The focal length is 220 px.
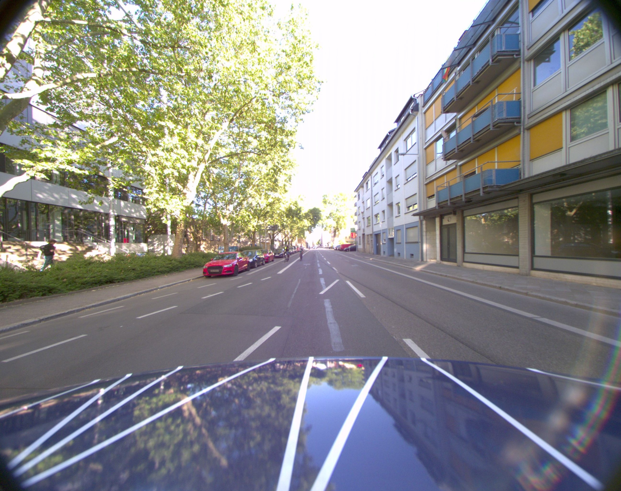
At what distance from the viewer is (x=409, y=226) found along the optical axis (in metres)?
19.9

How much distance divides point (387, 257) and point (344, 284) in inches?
659

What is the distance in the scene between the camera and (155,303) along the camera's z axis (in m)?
7.30

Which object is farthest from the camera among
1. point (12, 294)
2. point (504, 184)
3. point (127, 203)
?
point (127, 203)

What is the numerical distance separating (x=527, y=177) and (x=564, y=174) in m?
2.43

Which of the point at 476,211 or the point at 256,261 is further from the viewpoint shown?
the point at 256,261

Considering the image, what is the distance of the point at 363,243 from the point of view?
40059 millimetres

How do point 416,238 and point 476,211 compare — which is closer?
point 476,211

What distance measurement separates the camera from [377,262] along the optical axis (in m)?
21.1

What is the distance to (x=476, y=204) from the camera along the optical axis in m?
11.6

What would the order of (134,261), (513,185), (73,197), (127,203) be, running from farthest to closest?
(127,203) → (73,197) → (134,261) → (513,185)

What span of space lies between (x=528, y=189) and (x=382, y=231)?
19.8 m

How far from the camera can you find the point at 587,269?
7.05m

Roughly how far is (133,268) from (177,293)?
426 centimetres

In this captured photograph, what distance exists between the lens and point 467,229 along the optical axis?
12758 mm

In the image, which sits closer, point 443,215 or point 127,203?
point 443,215

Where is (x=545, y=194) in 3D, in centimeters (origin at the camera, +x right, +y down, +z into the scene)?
(884, -203, 826)

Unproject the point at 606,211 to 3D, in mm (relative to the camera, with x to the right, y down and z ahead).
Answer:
(17050, -2091, 12622)

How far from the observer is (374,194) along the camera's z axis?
3134 centimetres

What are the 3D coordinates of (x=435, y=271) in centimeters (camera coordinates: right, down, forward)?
(729, 135, 1281)

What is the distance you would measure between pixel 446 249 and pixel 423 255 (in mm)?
2968

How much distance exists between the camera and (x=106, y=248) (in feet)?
73.7

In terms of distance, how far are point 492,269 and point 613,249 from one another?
8.94m
